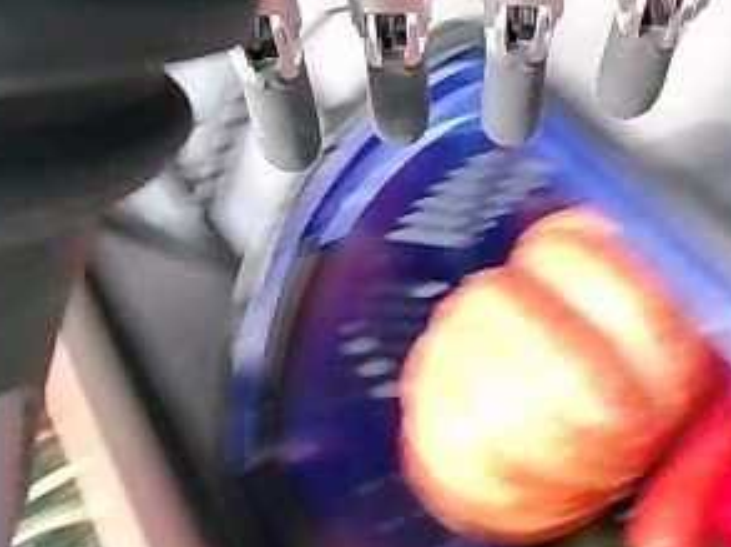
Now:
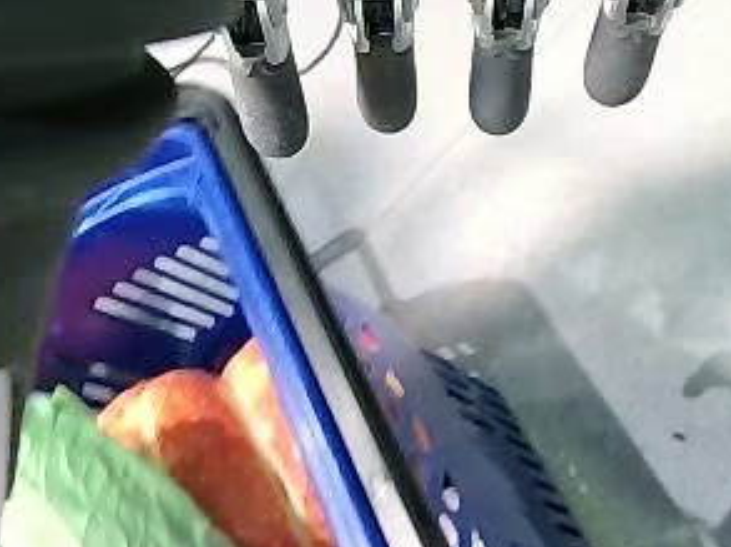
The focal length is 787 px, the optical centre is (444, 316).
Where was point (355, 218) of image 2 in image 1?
hidden
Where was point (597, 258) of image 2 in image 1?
out of view
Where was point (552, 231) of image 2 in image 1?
out of view
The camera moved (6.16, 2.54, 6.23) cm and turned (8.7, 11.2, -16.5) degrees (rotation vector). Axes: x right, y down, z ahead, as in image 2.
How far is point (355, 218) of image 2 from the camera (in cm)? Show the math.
Match in image 1: hidden, so can't triangulate
Depth ≈ 74.9 cm
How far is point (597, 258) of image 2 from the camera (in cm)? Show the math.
Match in image 1: out of view, so can't triangulate
Depth ≈ 63.9 cm
